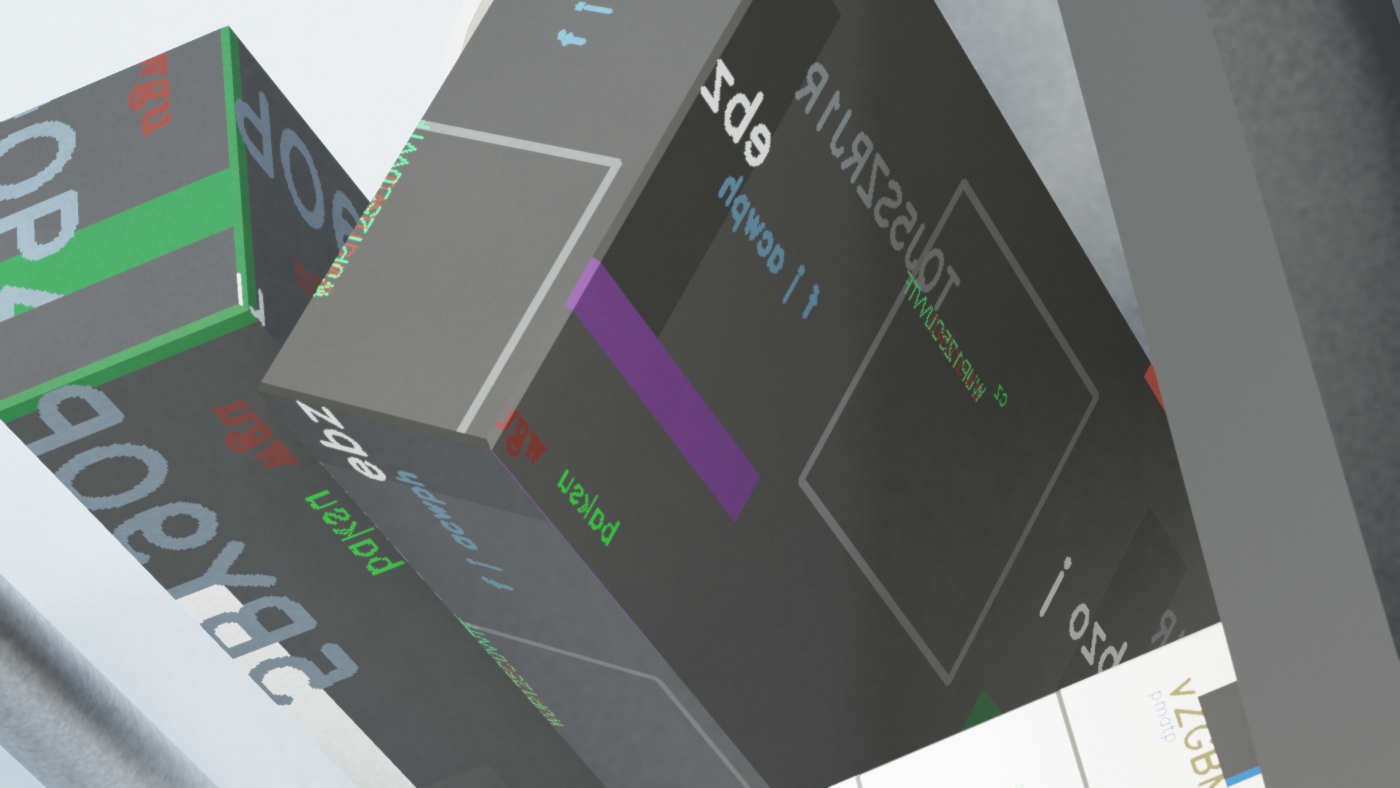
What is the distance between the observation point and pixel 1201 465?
0.377 meters

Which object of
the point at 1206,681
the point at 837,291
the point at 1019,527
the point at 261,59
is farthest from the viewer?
the point at 261,59

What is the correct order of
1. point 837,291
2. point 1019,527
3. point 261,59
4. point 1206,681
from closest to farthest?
point 1206,681, point 837,291, point 1019,527, point 261,59

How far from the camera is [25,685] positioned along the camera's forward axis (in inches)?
24.73

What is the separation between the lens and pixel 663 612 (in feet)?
1.664

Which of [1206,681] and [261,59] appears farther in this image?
[261,59]

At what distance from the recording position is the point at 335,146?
2.569 feet

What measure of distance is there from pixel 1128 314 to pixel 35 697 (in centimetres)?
18.5

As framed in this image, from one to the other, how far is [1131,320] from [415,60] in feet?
0.558

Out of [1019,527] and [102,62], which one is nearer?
[1019,527]

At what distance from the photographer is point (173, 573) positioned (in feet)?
1.756

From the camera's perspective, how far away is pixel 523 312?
0.484 metres

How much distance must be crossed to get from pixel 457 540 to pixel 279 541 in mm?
34

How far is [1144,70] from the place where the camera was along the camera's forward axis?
407 millimetres

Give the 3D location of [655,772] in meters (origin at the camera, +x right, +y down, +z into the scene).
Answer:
(-0.006, 0.049, 0.550)

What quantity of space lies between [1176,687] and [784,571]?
9.0cm

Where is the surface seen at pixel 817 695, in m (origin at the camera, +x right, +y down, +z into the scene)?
(0.015, 0.038, 0.537)

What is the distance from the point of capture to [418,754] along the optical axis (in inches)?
22.48

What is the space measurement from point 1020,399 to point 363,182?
9.42 inches

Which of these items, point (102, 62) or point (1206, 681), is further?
point (102, 62)

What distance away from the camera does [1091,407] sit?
1.894 ft

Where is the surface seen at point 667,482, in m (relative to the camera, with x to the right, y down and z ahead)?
(-0.004, 0.011, 0.503)
